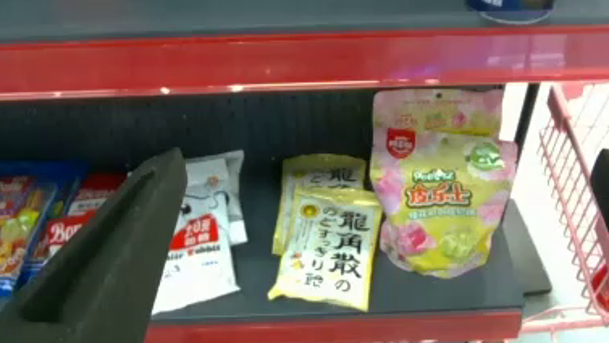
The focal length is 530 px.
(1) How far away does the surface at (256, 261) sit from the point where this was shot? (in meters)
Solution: Approximately 0.751 m
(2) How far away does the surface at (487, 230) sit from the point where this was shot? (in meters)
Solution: Approximately 0.662 m
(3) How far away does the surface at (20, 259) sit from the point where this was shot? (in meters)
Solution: Approximately 0.757 m
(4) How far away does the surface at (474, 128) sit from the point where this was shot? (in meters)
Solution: Approximately 0.691 m
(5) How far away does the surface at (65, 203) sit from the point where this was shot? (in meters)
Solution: Approximately 0.841 m
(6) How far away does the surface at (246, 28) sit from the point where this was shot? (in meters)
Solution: Approximately 0.390 m
